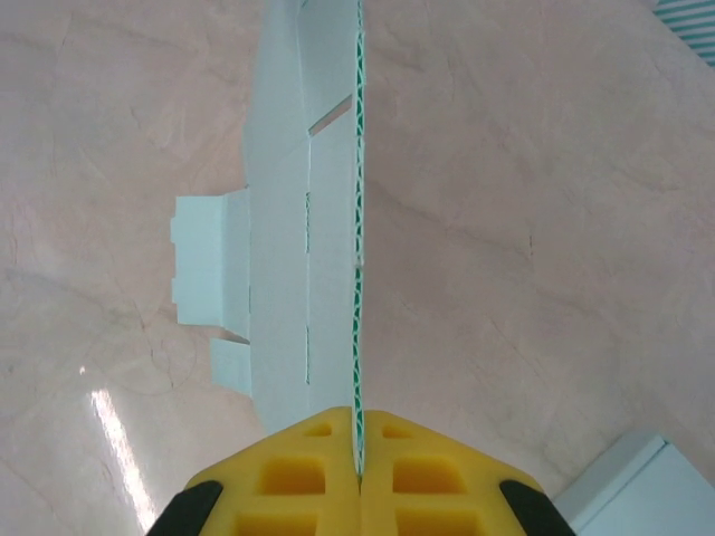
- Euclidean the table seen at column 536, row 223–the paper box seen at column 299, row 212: 26 cm
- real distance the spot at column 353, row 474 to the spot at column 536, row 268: 32 cm
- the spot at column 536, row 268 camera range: 34 cm
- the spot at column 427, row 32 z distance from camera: 42 cm
